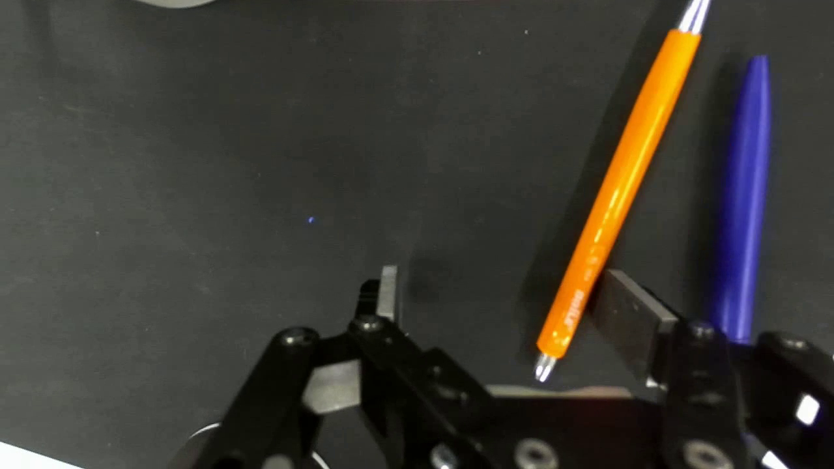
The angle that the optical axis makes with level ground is 71 degrees.
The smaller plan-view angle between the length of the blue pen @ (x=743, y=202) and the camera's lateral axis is 86 degrees.
